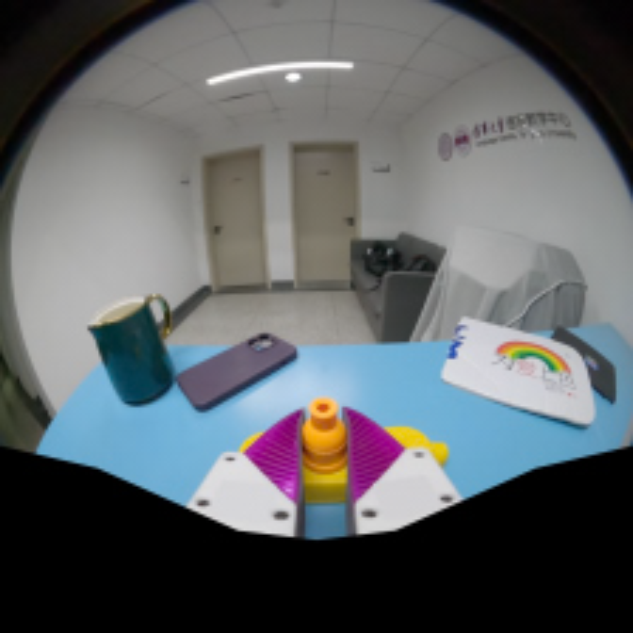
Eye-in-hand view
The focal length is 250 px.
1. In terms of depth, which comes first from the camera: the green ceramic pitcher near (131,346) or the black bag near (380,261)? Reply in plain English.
Pretty sure it's the green ceramic pitcher.
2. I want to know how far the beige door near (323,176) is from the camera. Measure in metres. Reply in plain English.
Looks like 3.020 meters.
